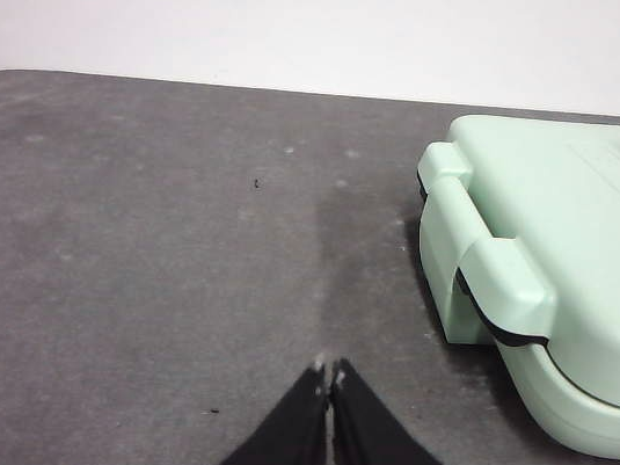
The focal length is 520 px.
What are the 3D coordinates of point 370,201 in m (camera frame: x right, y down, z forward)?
(0.051, -0.027, 0.448)

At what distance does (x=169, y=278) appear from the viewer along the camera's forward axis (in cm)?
33.7

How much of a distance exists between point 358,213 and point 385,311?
4.79 inches

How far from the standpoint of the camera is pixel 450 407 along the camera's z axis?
0.264m

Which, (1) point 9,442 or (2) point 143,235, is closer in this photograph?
(1) point 9,442

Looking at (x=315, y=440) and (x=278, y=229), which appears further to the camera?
(x=278, y=229)

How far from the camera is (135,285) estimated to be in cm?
32.9

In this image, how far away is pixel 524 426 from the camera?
257 millimetres

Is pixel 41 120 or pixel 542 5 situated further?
pixel 542 5

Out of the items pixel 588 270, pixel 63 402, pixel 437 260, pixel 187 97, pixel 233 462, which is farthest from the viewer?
pixel 187 97

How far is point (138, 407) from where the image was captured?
252 millimetres

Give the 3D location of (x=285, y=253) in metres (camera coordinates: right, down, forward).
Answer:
(-0.017, 0.015, 0.372)

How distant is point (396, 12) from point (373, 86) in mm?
93

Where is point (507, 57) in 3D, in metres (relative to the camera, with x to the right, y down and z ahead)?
(0.256, -0.227, 0.685)

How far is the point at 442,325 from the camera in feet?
1.037

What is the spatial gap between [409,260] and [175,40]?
0.453 metres

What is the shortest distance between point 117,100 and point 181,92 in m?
0.078

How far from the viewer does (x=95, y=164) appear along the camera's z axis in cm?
46.9

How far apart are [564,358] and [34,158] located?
0.444 m

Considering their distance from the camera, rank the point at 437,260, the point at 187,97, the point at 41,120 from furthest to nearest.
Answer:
1. the point at 187,97
2. the point at 41,120
3. the point at 437,260

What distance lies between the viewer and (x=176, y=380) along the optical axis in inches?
10.50

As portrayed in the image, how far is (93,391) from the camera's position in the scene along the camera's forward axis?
25.8 centimetres

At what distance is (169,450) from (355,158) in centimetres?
35.3
